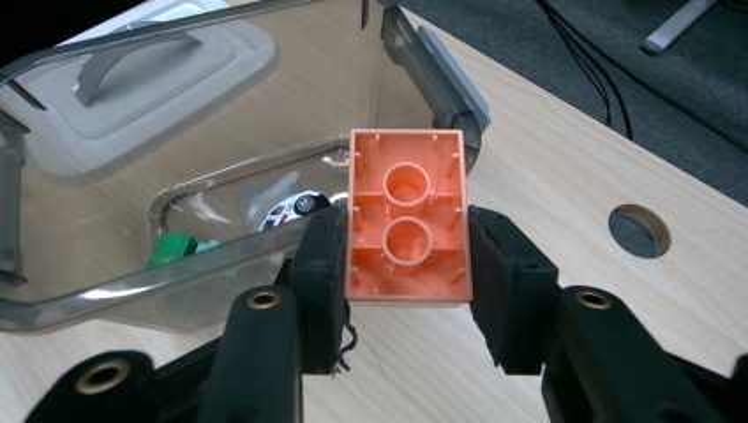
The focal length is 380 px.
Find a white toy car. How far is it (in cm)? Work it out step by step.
Pixel: (307, 201)
Endpoints: (265, 219), (324, 195)
Apparent size = sqrt((324 - 265)^2 + (219 - 195)^2) = 64 px
Real size ≈ 4.5 cm
Depth = focal length * real size / apparent size = 380 * 4.5 / 64 = 26.7 cm
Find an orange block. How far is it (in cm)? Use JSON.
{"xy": [408, 245], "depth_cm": 10.4}
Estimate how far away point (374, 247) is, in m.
0.096
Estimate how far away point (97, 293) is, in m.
0.149
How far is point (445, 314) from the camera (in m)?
0.277
